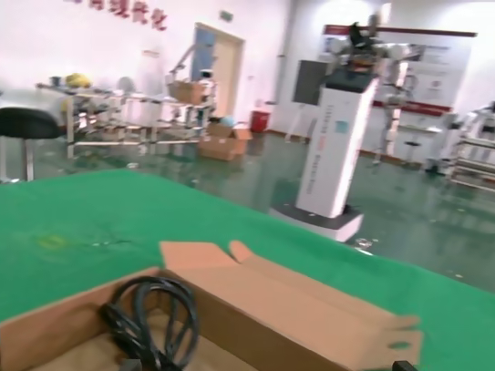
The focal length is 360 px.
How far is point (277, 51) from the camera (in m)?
6.93
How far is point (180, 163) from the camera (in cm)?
461.3
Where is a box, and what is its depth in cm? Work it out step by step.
Location: (188, 93)
Endpoints: (169, 91), (202, 94)
Apparent size = sqrt((202 - 169)^2 + (94 - 91)^2) = 33 px
True size: about 48.8 cm
Distance = focal length * true size / apparent size = 360 * 48.8 / 33 = 532.4 cm
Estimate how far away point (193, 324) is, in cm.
33.9
